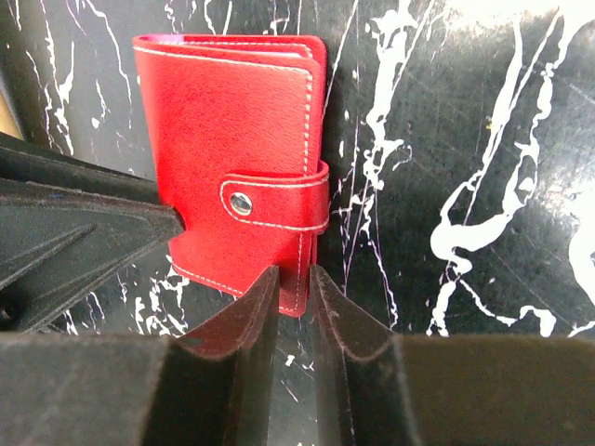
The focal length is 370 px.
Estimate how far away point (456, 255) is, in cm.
12.6
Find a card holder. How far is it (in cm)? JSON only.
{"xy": [232, 102], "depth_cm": 12.1}
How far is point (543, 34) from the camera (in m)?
0.094
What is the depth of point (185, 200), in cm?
15.2
